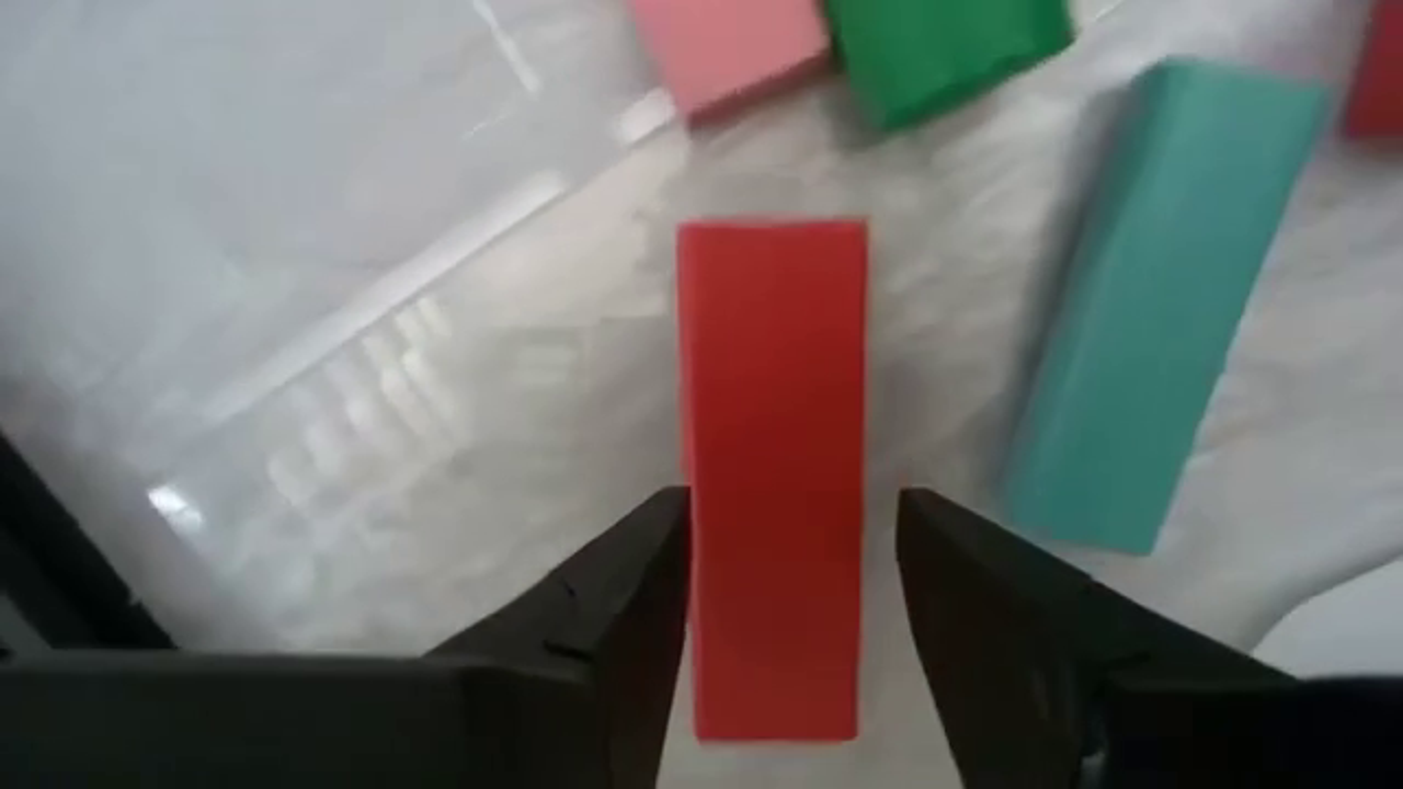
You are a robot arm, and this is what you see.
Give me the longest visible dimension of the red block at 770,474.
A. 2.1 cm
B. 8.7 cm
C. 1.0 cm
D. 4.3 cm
B
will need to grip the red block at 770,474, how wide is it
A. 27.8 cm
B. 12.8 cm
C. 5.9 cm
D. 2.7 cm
D
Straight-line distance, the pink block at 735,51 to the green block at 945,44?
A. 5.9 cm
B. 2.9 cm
B
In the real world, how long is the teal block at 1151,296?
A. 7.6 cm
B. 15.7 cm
A
